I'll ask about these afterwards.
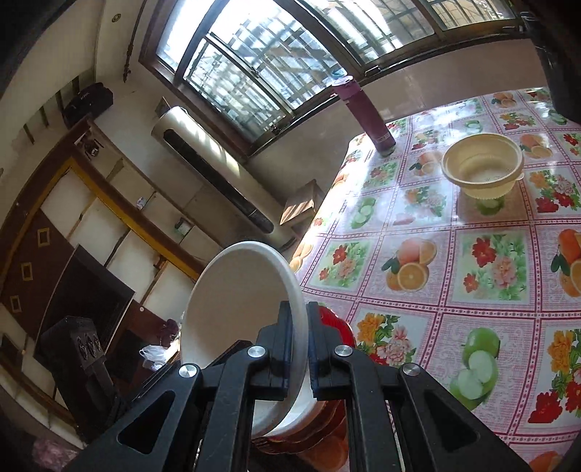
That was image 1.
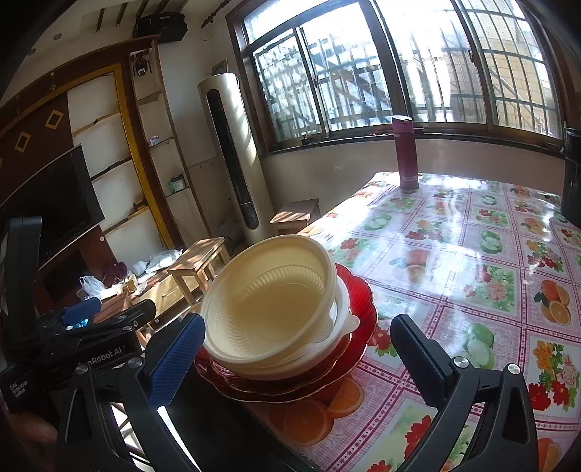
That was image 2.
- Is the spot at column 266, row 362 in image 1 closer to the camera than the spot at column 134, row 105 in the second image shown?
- Yes.
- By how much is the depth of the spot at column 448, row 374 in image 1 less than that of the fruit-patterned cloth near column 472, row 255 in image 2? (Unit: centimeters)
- 12.7 centimeters.
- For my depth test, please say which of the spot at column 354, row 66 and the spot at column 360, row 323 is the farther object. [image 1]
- The spot at column 354, row 66.
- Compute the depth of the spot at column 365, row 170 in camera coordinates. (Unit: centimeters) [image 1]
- 53.1 centimeters.
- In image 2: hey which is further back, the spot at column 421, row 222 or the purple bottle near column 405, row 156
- The purple bottle near column 405, row 156.
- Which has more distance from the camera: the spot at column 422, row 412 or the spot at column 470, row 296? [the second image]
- The spot at column 470, row 296.
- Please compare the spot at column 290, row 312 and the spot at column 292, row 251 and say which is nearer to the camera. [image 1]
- The spot at column 290, row 312.
